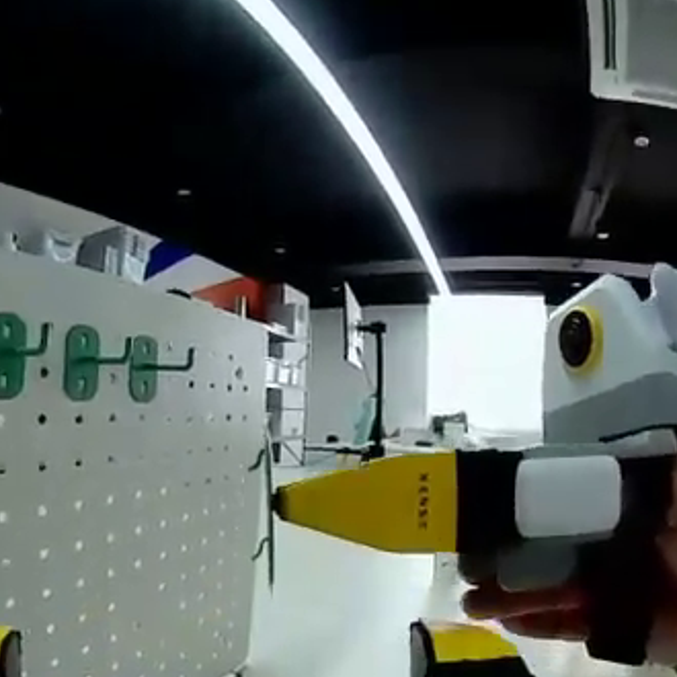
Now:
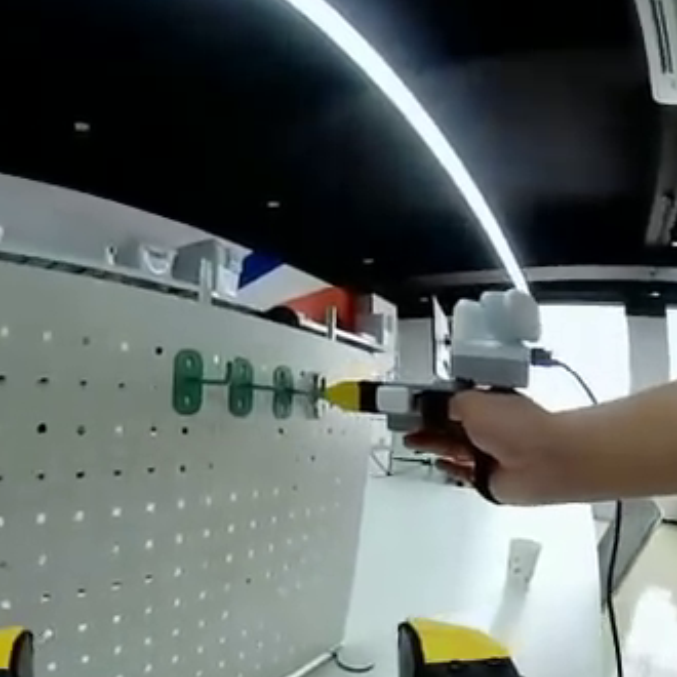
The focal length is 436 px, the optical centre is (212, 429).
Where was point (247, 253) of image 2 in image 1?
[156, 242]
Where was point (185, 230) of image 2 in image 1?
[93, 219]
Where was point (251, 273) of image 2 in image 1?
[159, 264]
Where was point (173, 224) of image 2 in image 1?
[81, 213]
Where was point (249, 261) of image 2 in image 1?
[157, 250]
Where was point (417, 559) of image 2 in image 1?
[332, 555]
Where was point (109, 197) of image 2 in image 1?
[18, 185]
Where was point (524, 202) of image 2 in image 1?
[445, 193]
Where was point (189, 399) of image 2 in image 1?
[10, 378]
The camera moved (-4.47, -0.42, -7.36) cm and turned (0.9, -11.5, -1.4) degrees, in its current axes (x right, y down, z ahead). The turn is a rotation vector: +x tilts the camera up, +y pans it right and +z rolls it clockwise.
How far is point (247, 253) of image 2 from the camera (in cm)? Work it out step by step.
Same point in image 1: (156, 242)
Lens distortion: too large to triangulate
Estimated depth ≈ 398.4 cm
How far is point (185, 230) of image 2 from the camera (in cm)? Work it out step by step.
Same point in image 1: (93, 219)
Lens distortion: too large to triangulate
Estimated depth ≈ 327.9 cm
